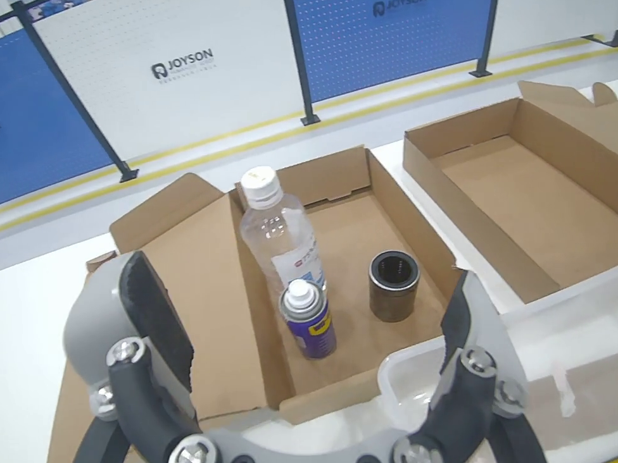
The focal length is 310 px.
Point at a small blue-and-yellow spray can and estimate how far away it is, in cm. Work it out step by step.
Position in the image: (306, 319)
Edges: (286, 323), (330, 314)
Size in pixels = √((330 - 286)² + (323 - 314)²) = 45 px
Physical size ≈ 4.1 cm
Depth = focal length × physical size / size in pixels = 310 × 4.1 / 45 = 28.2 cm
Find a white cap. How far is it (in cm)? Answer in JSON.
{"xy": [260, 186], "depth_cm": 24.4}
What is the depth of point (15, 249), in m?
2.047
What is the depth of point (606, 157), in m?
0.375
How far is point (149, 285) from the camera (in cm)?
11.0
